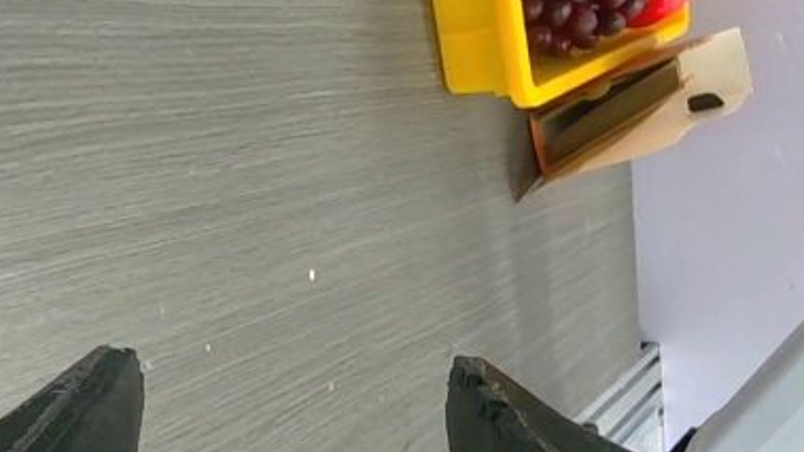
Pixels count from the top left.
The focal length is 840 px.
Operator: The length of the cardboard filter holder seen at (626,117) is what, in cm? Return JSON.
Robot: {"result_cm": 18.4}
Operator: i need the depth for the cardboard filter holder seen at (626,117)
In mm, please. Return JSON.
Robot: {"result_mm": 594}
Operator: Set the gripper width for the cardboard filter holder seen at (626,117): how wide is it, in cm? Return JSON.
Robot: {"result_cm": 6.7}
